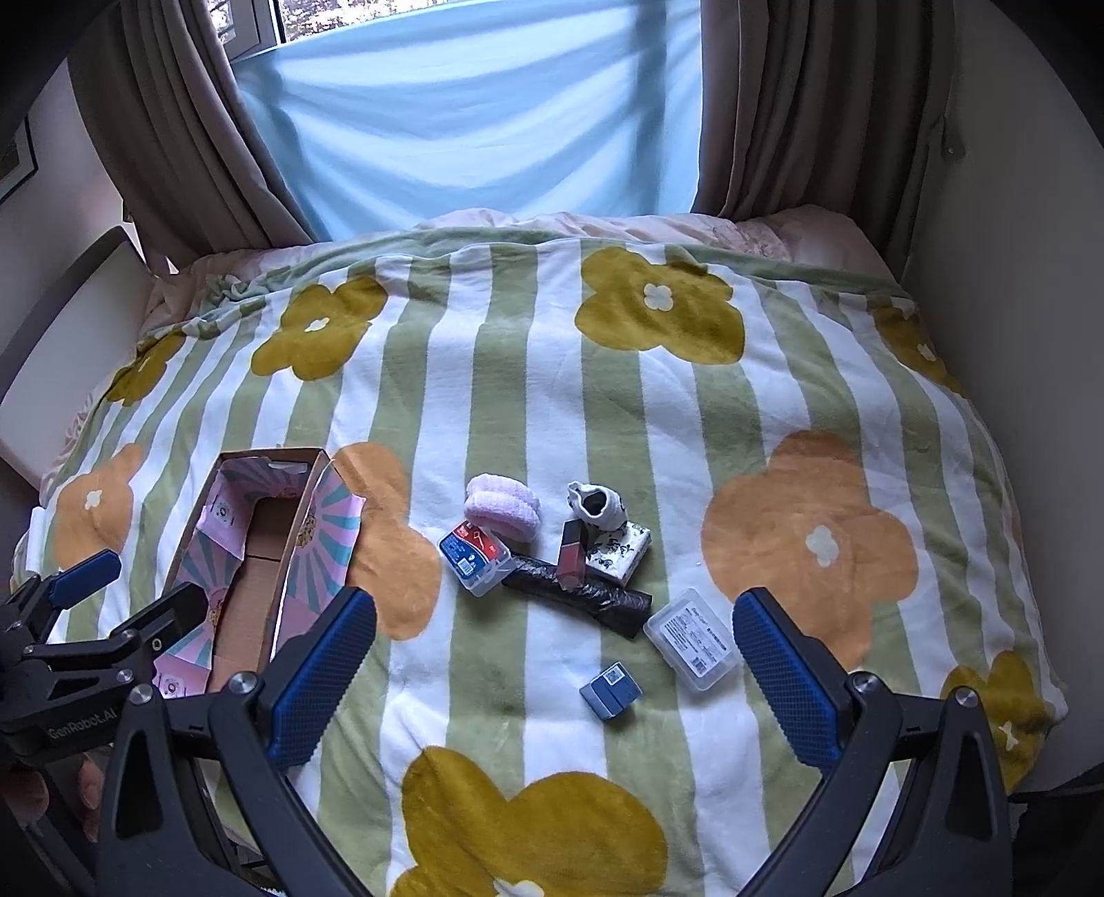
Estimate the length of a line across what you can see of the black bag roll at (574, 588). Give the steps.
Actual span ≈ 13.6 cm
Endpoints: (516, 563), (646, 620)
Apparent span = √((646 - 516)² + (620 - 563)²) = 142 px
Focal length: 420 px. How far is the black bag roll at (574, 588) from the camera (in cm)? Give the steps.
Distance from the camera = focal length × actual span / apparent span = 420 × 13.6 / 142 = 40.2 cm
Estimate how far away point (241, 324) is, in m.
0.680
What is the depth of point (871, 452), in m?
0.416
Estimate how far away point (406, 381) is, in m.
0.540
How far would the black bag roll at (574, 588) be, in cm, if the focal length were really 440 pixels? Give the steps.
Distance from the camera = focal length × actual span / apparent span = 440 × 13.6 / 142 = 42.1 cm
